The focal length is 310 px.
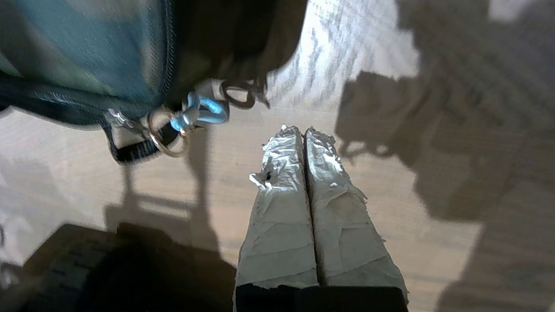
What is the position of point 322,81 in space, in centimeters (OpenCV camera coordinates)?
(4.2, -6.9, 28.8)

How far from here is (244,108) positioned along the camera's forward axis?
318 mm

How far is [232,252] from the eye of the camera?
1.328ft

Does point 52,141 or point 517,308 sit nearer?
point 517,308

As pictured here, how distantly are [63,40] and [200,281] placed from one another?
37.7cm

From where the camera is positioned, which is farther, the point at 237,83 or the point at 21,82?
the point at 237,83

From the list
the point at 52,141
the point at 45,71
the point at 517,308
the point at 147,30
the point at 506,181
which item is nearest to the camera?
the point at 147,30

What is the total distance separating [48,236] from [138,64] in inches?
19.28

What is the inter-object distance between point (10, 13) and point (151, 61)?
0.074 m

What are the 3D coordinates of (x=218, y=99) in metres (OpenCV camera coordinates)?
(-0.060, -0.057, 0.319)

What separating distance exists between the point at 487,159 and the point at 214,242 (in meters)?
0.319

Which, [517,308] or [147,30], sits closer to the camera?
[147,30]

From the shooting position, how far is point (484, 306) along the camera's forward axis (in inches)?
13.58

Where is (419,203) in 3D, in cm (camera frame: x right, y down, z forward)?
(14.4, 4.9, 31.4)

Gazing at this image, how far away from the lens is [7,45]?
0.511ft

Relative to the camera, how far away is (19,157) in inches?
16.91

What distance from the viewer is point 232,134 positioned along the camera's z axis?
0.333m

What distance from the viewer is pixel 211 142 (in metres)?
0.343

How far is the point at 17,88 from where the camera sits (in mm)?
168

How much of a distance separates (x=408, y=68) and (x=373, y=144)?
0.076m

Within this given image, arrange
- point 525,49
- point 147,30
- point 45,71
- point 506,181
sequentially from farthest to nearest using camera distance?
point 506,181, point 525,49, point 45,71, point 147,30

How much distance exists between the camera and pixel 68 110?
0.547 ft

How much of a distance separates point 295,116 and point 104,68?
18.8cm
